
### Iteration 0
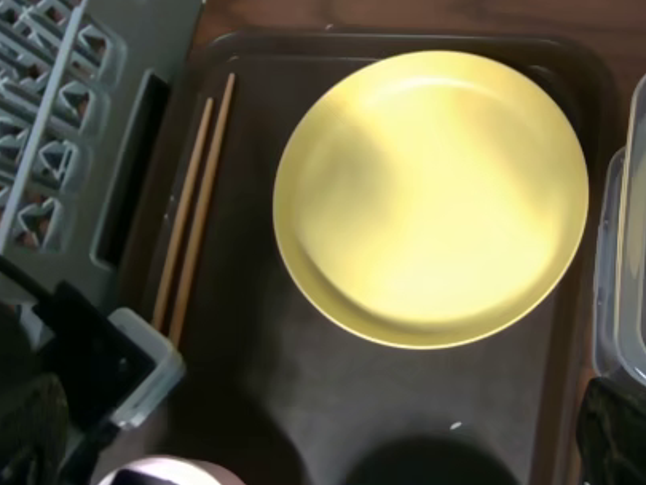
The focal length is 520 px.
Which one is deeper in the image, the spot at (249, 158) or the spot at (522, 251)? The spot at (249, 158) is further.
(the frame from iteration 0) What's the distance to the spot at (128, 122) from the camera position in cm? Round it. Approximately 37 cm.

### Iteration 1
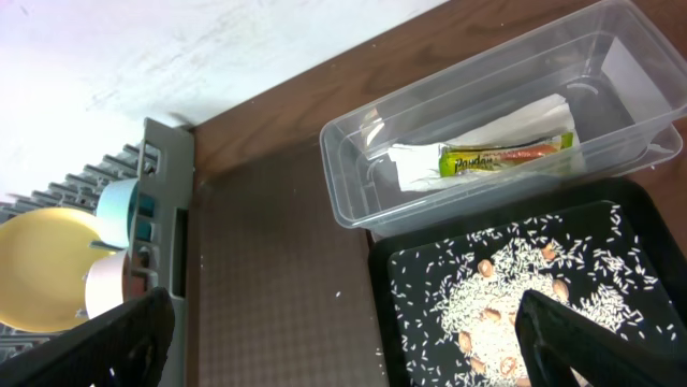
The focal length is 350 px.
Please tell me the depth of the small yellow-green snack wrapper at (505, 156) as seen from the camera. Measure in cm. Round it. Roughly 39 cm.
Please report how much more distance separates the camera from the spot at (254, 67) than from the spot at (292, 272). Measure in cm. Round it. It's 10 cm farther away.

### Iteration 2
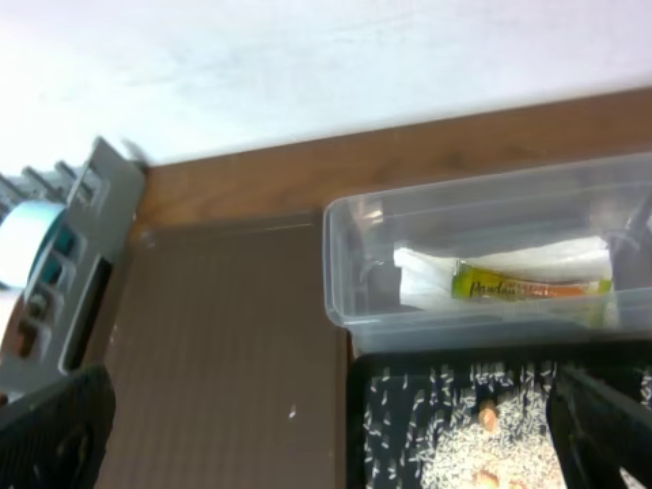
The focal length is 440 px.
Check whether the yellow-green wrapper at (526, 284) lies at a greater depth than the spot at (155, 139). Nope
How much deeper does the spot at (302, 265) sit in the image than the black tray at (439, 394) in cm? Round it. Looks like 11 cm.
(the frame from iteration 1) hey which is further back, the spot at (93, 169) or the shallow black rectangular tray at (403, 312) It would be the spot at (93, 169).
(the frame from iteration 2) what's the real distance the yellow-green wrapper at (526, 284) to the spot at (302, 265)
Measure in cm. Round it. About 24 cm.
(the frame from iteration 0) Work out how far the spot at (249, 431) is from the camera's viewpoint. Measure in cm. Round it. The spot at (249, 431) sits about 33 cm away.
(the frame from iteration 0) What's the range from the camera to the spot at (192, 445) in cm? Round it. That's 34 cm.
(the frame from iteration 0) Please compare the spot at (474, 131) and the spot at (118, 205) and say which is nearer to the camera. That's the spot at (474, 131).
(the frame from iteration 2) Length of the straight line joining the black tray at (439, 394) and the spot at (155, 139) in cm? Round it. 51 cm or so.
